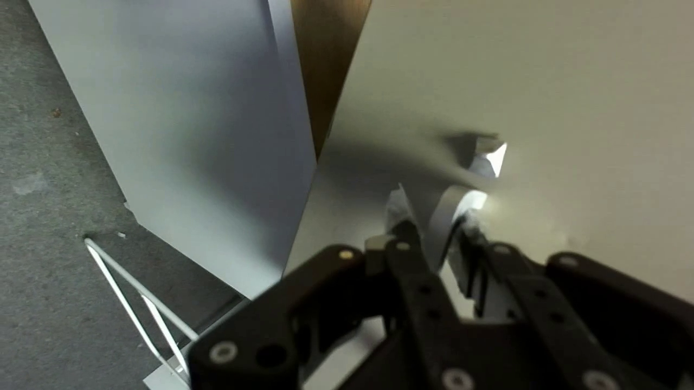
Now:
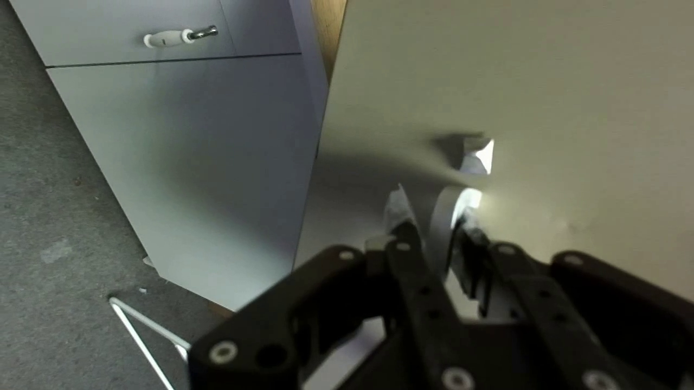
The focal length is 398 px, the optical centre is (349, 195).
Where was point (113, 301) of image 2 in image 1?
[88, 242]
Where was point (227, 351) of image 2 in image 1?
on the gripper
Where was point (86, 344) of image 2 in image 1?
[58, 282]
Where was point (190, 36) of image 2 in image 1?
out of view
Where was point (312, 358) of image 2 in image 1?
on the gripper
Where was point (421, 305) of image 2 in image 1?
on the gripper
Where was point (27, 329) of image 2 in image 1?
out of view
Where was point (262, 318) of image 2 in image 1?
on the gripper
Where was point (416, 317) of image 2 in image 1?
on the gripper
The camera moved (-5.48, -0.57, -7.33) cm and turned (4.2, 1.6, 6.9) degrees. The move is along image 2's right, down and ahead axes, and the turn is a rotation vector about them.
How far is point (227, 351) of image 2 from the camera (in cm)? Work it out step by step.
In image 1: it moves with the camera, so can't triangulate
Depth by eye ≈ 8.2 cm
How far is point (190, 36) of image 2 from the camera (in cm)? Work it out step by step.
In image 1: out of view, so can't triangulate
Depth by eye ≈ 51.0 cm
